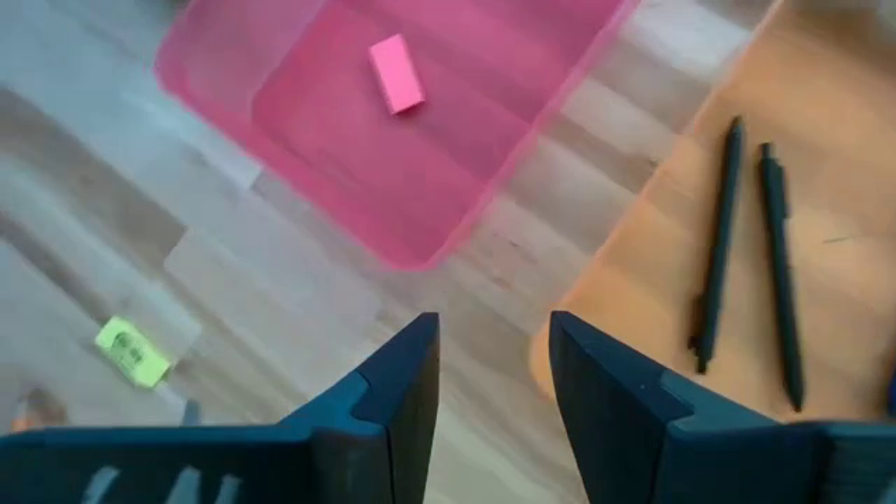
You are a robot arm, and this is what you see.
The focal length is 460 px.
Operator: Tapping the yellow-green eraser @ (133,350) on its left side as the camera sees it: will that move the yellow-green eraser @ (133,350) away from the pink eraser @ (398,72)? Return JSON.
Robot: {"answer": "no"}
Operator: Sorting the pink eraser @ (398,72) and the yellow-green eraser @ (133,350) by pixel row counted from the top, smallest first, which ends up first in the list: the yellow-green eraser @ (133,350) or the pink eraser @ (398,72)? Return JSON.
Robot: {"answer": "the pink eraser"}
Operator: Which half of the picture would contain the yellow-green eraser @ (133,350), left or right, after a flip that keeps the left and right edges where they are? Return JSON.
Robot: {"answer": "left"}
